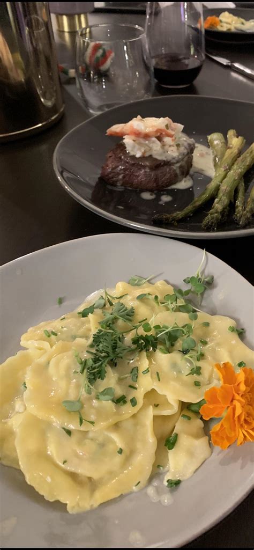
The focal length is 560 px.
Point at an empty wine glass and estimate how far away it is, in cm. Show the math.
Position in the image: (112, 66)
Edges: (111, 107), (114, 24)
Span in the image = √((114 - 111)² + (107 - 24)²) = 83 px
Actual span ≈ 10.3 cm
Distance = focal length × actual span / span in the image = 560 × 10.3 / 83 = 69.5 cm
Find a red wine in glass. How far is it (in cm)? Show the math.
Position in the image: (176, 70)
Edges: (153, 69), (200, 70)
Span in the image = √((200 - 153)² + (70 - 69)²) = 47 px
Actual span ≈ 6.3 cm
Distance = focal length × actual span / span in the image = 560 × 6.3 / 47 = 75.1 cm
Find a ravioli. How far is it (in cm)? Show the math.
Position in the image: (87, 460)
Edges: (20, 463), (154, 455)
Span in the image = √((154 - 20)² + (463 - 455)²) = 134 px
Actual span ≈ 9.0 cm
Distance = focal length × actual span / span in the image = 560 × 9.0 / 134 = 37.6 cm
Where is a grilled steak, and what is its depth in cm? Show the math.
Position in the image: (147, 169)
Edges: (102, 172), (191, 166)
Span in the image = √((191 - 102)² + (172 - 166)²) = 89 px
Actual span ≈ 9.0 cm
Distance = focal length × actual span / span in the image = 560 × 9.0 / 89 = 56.6 cm
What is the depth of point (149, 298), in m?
0.452
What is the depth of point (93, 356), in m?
0.407
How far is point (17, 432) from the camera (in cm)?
38.4
